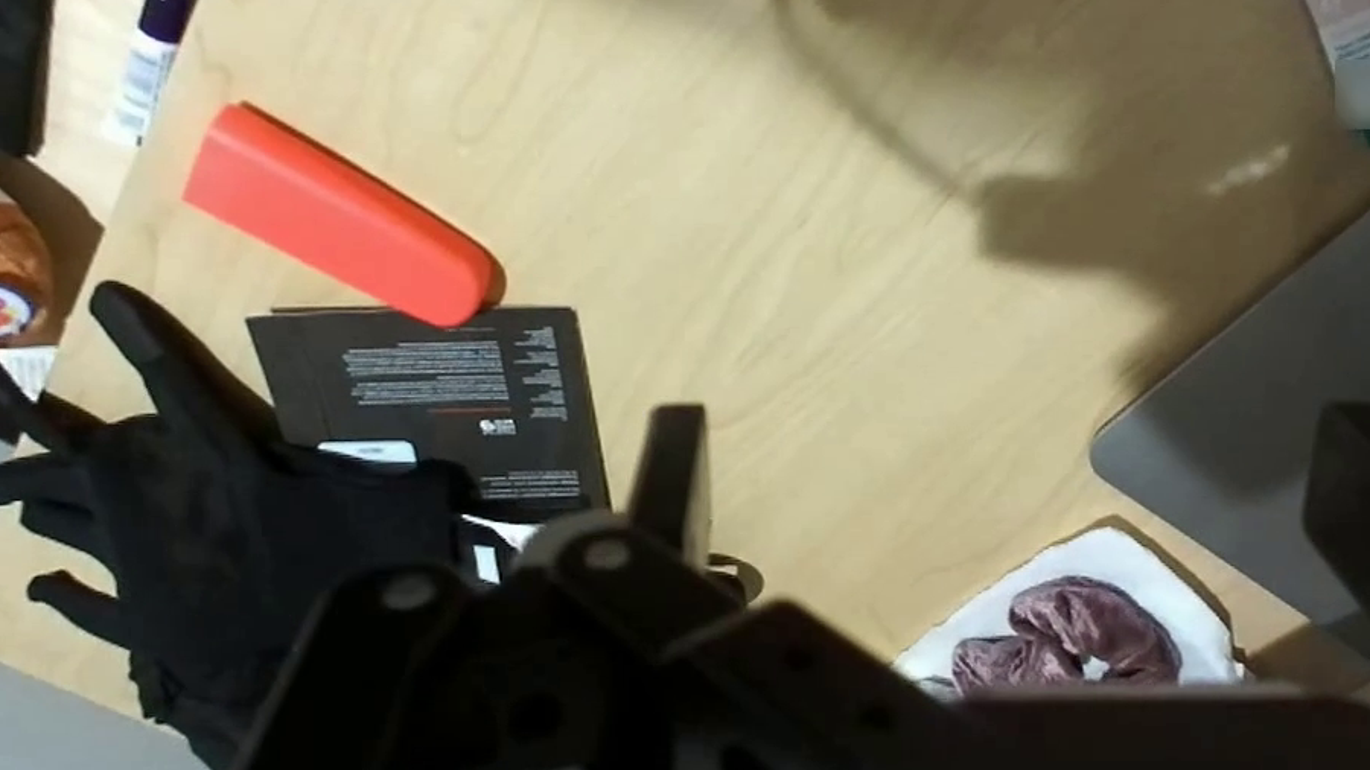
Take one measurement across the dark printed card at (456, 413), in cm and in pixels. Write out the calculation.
Real size ≈ 12.7 cm
Opposite edges: (279, 413), (595, 413)
Apparent size = 595 − 279 = 316 px
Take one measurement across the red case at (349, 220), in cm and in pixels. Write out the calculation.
Real size ≈ 4.1 cm
Opposite edges: (322, 273), (373, 176)
Apparent size = √((373 − 322)² + (273 − 176)²) = 110 px
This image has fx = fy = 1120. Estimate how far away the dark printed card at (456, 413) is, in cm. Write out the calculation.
Depth = focal length × real size / apparent size = 1120 × 12.7 / 316 = 45.0 cm
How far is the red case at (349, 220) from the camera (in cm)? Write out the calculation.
Depth = focal length × real size / apparent size = 1120 × 4.1 / 110 = 41.7 cm
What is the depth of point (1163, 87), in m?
0.364
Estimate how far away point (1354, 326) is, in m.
0.402
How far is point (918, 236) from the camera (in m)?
0.402
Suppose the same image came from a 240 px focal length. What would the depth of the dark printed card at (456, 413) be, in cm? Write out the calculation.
Depth = focal length × real size / apparent size = 240 × 12.7 / 316 = 9.6 cm
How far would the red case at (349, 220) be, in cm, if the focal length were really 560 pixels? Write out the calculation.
Depth = focal length × real size / apparent size = 560 × 4.1 / 110 = 20.9 cm
